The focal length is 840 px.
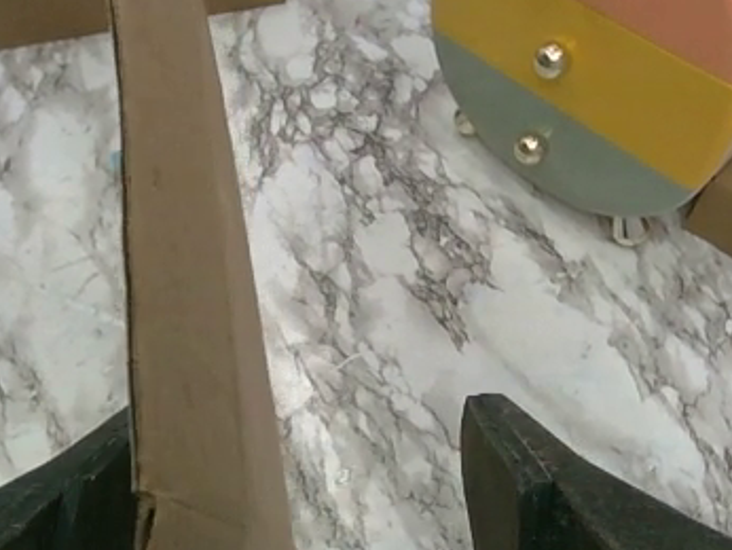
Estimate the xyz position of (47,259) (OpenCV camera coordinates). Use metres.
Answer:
(-0.231, -0.011, 0.602)

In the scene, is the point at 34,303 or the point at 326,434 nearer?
the point at 326,434

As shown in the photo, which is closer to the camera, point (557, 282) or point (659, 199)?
point (659, 199)

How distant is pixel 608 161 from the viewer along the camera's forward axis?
0.543 meters

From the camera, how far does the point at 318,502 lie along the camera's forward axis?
0.496 m

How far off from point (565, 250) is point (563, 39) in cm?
15.9

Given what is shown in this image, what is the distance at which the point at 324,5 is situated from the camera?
2.501 feet

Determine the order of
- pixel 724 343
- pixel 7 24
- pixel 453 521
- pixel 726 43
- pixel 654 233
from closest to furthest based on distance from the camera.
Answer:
pixel 726 43, pixel 453 521, pixel 724 343, pixel 654 233, pixel 7 24

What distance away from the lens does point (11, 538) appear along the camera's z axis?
0.267 feet

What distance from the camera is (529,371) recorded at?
546 millimetres

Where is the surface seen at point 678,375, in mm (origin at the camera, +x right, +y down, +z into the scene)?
(204, 66, 543)

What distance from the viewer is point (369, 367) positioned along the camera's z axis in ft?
1.800

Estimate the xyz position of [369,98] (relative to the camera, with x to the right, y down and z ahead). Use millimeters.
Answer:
(2, -145, 693)

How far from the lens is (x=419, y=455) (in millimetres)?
513

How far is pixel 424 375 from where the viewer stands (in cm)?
54.5

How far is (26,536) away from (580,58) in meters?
0.480

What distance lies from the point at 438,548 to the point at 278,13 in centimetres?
49.7

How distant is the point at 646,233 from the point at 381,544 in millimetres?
298

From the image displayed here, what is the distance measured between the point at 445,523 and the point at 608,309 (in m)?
0.191

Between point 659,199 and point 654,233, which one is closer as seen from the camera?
point 659,199

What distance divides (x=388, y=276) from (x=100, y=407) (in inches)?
8.40

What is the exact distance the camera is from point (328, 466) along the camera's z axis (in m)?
0.509

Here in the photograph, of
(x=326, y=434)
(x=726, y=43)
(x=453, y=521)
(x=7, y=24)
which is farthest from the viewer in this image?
(x=7, y=24)
